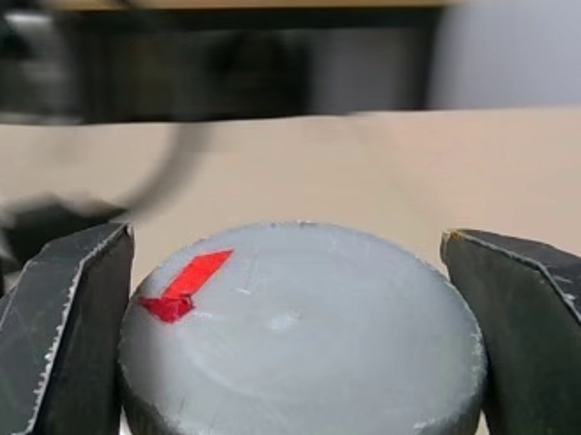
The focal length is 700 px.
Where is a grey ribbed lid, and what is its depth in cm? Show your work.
Position in the image: (301, 363)
Edge pixels: (120, 375), (484, 375)
Apparent size = 484 − 120 = 364 px
Physical size ≈ 4.2 cm
Distance = focal length × physical size / apparent size = 700 × 4.2 / 364 = 8.1 cm
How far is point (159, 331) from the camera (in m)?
0.09
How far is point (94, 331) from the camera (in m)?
0.08
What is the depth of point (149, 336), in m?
0.09
